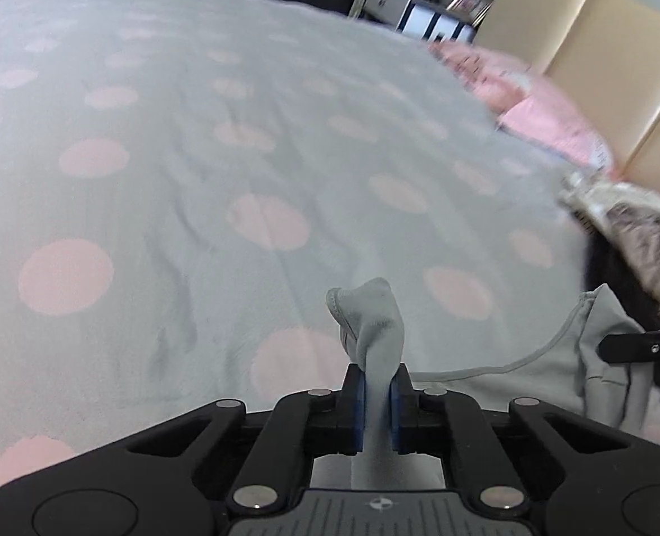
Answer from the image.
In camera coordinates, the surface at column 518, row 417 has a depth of 8cm.
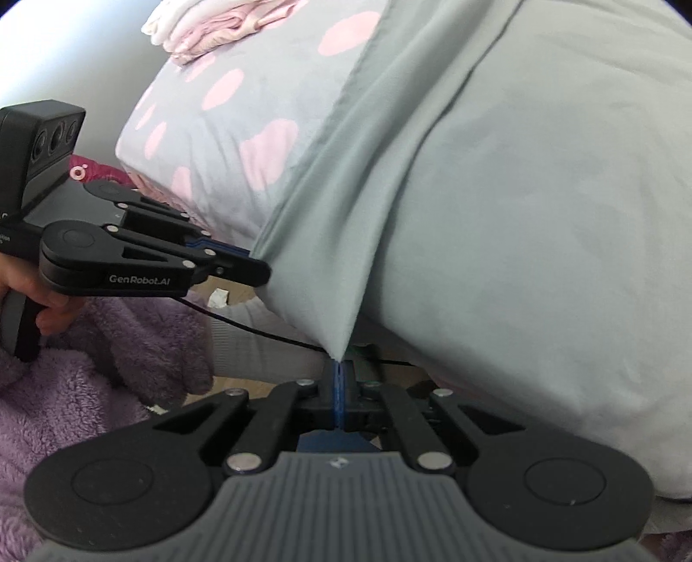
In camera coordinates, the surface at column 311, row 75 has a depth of 24cm.
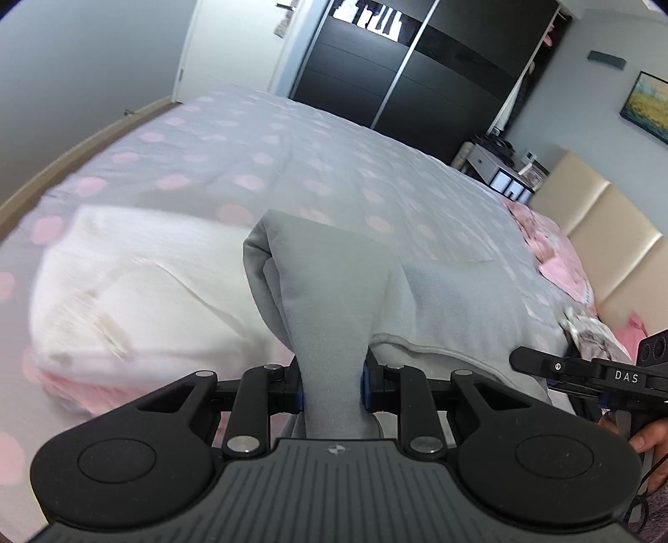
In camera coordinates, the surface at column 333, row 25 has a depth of 176cm.
